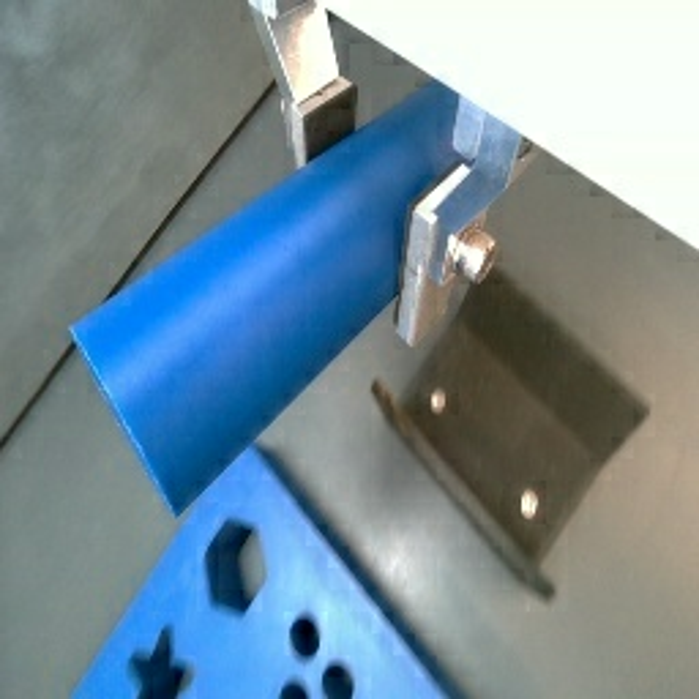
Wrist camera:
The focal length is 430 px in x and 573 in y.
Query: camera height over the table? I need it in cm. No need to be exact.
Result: 31
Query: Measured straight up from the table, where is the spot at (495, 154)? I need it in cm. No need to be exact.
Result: 22
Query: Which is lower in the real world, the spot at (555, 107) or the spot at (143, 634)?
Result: spot at (143, 634)
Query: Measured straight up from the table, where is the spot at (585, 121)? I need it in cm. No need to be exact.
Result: 25
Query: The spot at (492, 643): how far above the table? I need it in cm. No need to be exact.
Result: 0
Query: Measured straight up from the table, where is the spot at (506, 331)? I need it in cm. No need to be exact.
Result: 2
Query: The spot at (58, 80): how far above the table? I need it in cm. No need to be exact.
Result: 9
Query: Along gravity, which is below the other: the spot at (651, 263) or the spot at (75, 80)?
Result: spot at (651, 263)
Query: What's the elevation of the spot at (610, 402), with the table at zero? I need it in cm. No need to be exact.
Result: 3
